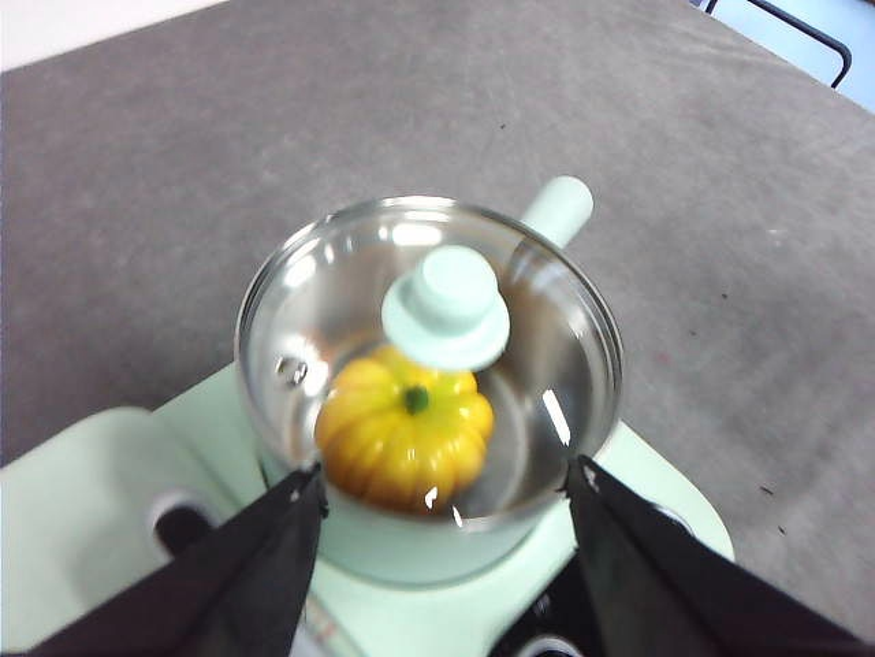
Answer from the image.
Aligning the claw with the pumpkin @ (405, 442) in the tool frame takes 1.9 cm left and 6.9 cm down.
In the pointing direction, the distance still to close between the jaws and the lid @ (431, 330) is 11.1 cm.
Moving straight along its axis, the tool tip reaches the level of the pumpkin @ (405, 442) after 12.8 cm.
